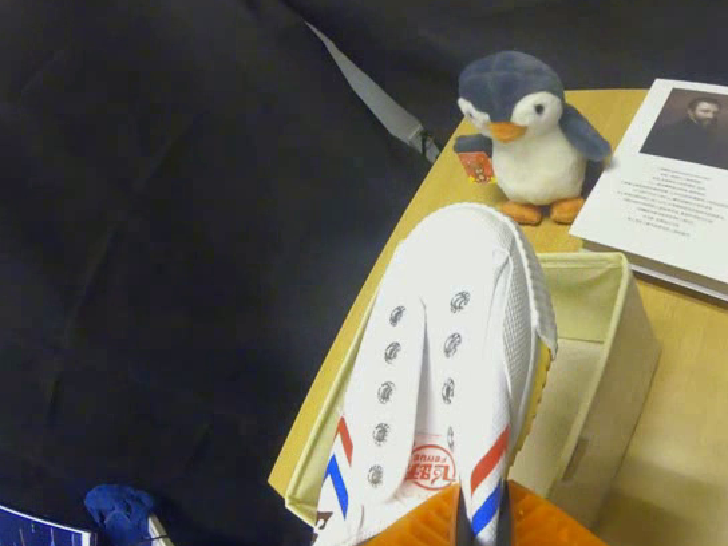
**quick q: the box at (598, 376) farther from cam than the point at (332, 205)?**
no

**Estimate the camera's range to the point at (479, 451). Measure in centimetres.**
11cm

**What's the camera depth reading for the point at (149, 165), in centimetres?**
80cm

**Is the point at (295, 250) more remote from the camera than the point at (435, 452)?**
yes

